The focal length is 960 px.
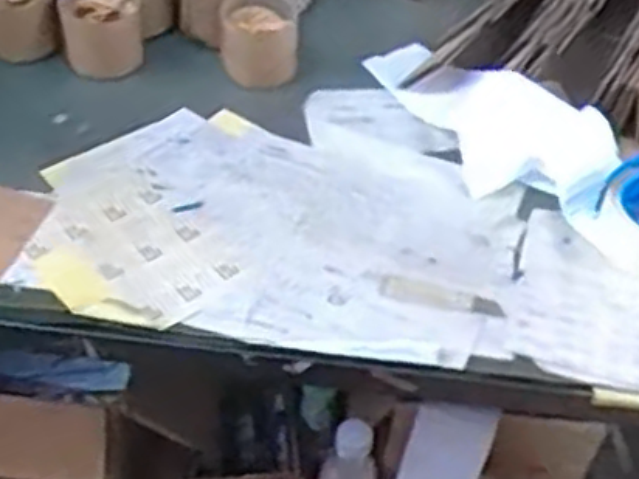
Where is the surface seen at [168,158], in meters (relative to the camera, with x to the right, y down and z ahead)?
(-0.150, -0.080, 0.957)

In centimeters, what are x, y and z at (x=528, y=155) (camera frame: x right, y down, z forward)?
(20.6, -8.3, 94.5)

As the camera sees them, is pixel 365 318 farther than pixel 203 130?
No

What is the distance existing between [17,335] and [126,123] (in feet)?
0.958

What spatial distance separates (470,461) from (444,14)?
1.694 ft

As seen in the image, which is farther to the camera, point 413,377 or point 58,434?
point 58,434

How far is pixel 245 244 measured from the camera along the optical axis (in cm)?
87.5

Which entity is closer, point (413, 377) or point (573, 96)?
point (413, 377)

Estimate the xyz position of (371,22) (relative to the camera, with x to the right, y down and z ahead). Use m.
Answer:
(0.060, -0.250, 1.105)

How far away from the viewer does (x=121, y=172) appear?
0.935 meters

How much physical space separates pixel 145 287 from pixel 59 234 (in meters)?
0.100

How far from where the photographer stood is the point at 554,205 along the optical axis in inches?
36.46

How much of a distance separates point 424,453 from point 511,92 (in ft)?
1.311

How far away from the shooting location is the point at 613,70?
976mm

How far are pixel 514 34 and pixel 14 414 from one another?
671 millimetres

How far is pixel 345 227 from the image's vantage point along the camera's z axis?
2.950ft

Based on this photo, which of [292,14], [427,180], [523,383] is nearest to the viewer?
[523,383]

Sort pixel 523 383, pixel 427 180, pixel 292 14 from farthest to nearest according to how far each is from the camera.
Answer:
pixel 292 14 > pixel 427 180 > pixel 523 383

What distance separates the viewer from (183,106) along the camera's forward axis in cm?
103.7

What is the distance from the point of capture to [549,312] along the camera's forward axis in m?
0.838

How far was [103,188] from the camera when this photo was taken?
0.920 m

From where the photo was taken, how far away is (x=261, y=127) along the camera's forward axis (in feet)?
3.379

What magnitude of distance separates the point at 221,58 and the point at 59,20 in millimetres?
171
